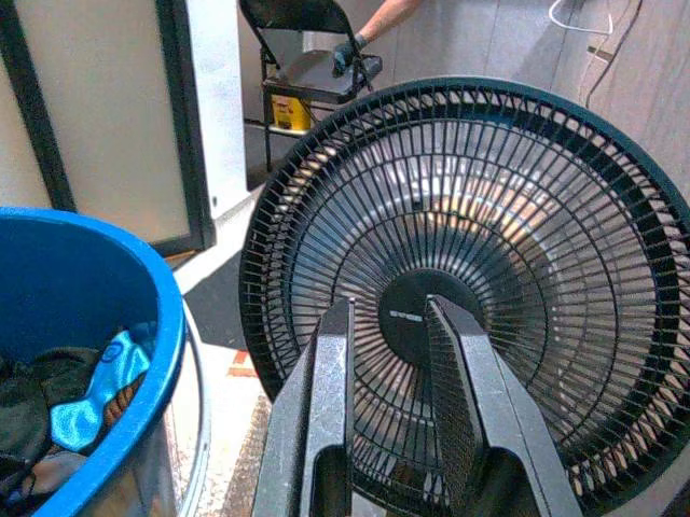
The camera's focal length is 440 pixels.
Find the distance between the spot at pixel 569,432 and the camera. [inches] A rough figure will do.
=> around 12 inches
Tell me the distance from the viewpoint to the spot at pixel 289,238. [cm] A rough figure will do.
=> around 37 centimetres
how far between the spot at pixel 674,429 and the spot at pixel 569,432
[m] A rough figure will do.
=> around 0.06 metres
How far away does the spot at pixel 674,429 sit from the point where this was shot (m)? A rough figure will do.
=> around 0.26 metres
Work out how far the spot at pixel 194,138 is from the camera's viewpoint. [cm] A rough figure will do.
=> around 108 centimetres
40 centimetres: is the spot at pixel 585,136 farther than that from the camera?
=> no
